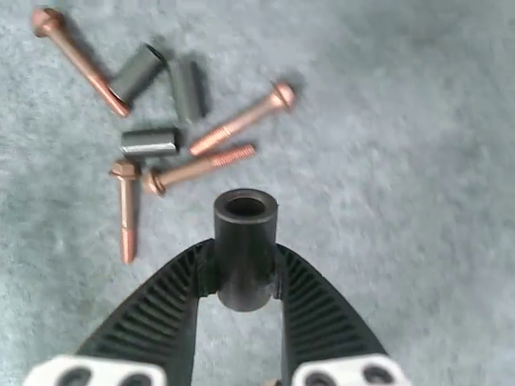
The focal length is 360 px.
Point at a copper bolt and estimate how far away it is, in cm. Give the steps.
Position in the image: (282, 98)
Endpoints: (193, 143), (292, 90)
Span in pixels = √((292 − 193)² + (143 − 90)²) = 112 px
Actual span ≈ 7.1 cm
Distance from the camera = focal length × actual span ÷ span in pixels = 360 × 7.1 ÷ 112 = 22.8 cm
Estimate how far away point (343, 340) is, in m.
0.086
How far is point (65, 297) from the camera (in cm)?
27.4
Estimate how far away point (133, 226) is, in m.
0.250
